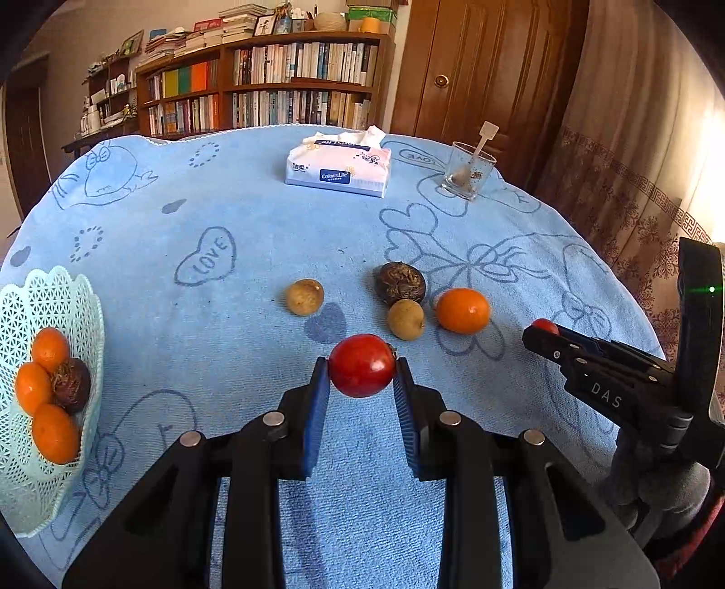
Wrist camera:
**Question:** Estimate the distance that separates the red tomato at (362, 364) and the surface at (395, 415). Answer in a sentence.
**Answer:** The segment joining the red tomato at (362, 364) and the surface at (395, 415) has a length of 0.07 metres.

**Question:** How far away does the dark brown chestnut-like fruit at (400, 282) sit from the point where this was shot? Answer in a sentence.
**Answer:** The camera is separated from the dark brown chestnut-like fruit at (400, 282) by 0.21 metres.

**Question:** How much distance separates the camera from the tissue pack at (339, 165)? Answer in a sentence.
**Answer:** The camera sees the tissue pack at (339, 165) at a depth of 0.31 metres.

**Question:** Depth estimate for the surface at (165, 214), please. Answer in a sentence.
**Answer:** From the viewpoint of this photo, the surface at (165, 214) is 0.26 metres away.

**Question:** How far does the dark brown chestnut-like fruit at (400, 282) sit from the tissue pack at (339, 165)? Answer in a sentence.
**Answer:** As the crow flies, the tissue pack at (339, 165) to the dark brown chestnut-like fruit at (400, 282) is 0.19 metres.

**Question:** Tell me the distance from the viewpoint to the red tomato at (362, 364). Answer in a sentence.
**Answer:** In this image, the depth of the red tomato at (362, 364) is roughly 0.11 metres.

**Question:** farther from camera: the surface at (585, 294) than the surface at (335, 374)? (Y/N)
**Answer:** Y

**Question:** between the surface at (287, 454) and the surface at (483, 396) which is further from camera
Answer in a sentence.
**Answer:** Between the surface at (287, 454) and the surface at (483, 396), the greater distance from the camera belongs to the surface at (483, 396).

